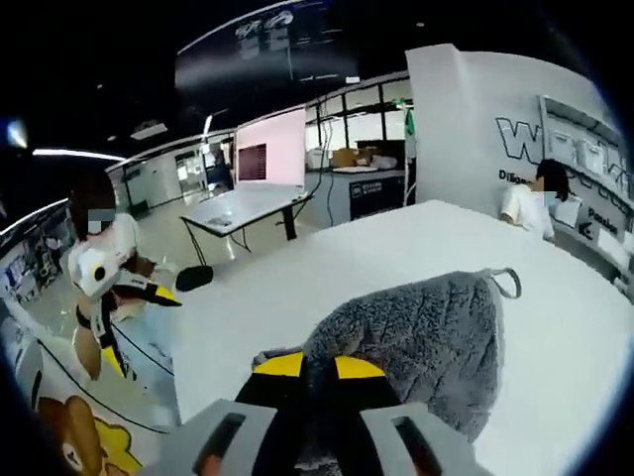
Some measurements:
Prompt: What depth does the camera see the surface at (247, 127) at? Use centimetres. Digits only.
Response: 62.4

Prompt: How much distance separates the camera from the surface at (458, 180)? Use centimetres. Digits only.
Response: 230.2

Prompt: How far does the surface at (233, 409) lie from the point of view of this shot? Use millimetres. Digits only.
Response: 51

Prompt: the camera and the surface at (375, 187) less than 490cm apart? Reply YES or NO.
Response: YES

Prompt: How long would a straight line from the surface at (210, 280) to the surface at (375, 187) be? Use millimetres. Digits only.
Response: 2451

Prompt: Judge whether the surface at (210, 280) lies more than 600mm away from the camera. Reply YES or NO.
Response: NO

